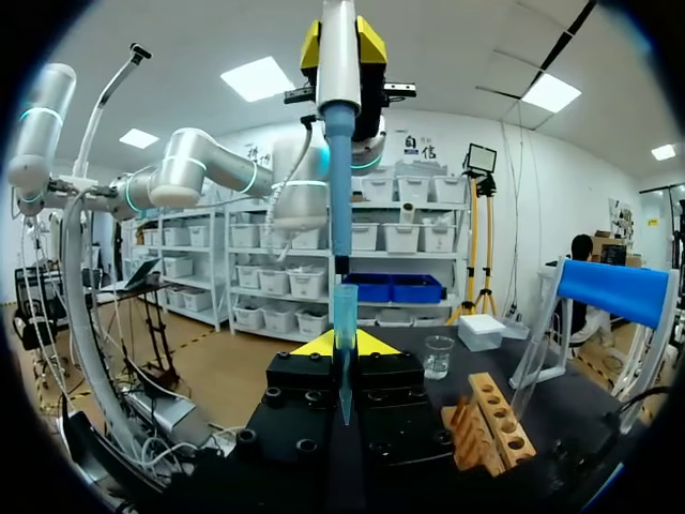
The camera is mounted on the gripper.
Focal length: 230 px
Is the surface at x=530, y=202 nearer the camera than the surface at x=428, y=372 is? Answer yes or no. no
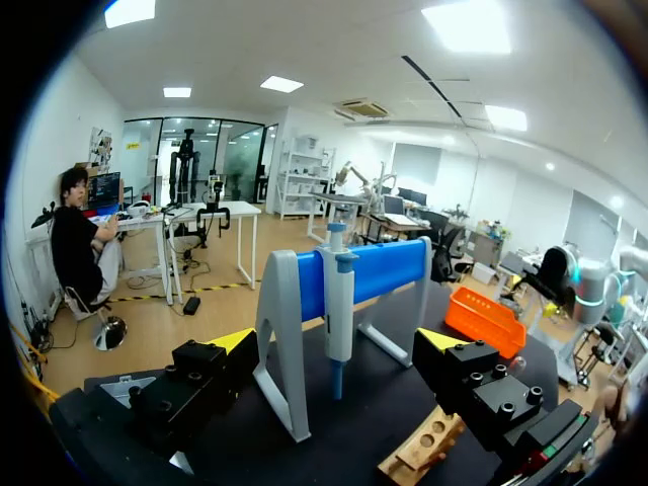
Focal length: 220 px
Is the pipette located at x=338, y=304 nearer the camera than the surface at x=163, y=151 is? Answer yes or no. yes
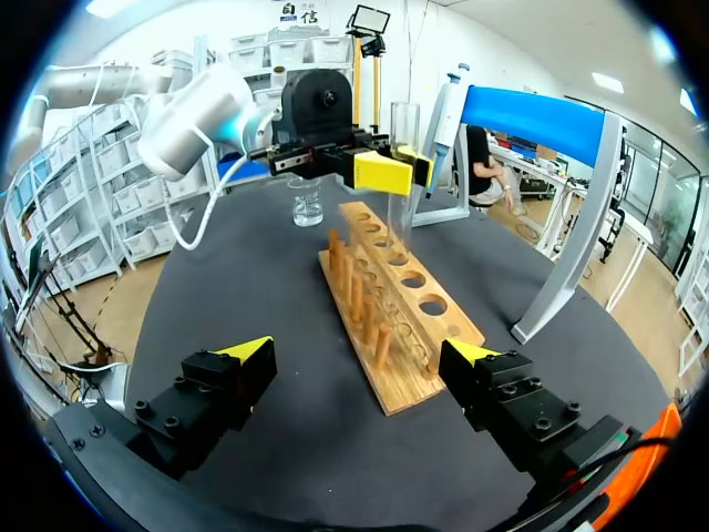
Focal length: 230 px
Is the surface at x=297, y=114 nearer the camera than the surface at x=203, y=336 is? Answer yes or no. yes
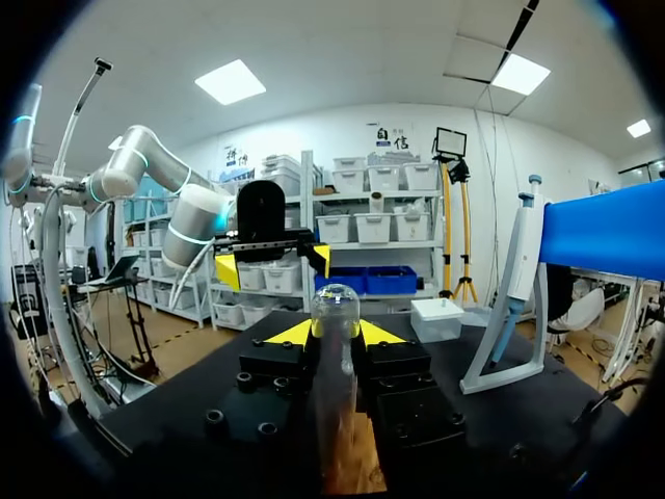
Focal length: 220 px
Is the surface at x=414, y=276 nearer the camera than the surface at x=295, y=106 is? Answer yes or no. yes
